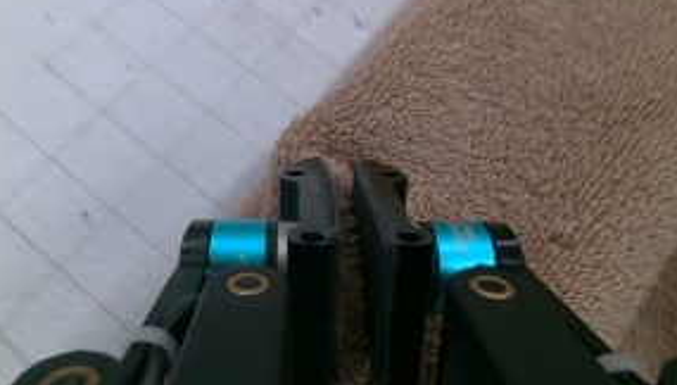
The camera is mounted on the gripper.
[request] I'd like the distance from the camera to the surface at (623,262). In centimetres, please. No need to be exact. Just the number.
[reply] 13
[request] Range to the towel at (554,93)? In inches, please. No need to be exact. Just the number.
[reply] 6
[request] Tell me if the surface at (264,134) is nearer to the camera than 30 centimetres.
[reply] yes
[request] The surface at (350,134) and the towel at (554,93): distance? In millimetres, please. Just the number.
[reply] 68
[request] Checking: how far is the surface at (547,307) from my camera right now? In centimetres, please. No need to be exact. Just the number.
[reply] 7
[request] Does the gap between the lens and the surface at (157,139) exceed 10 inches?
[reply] no
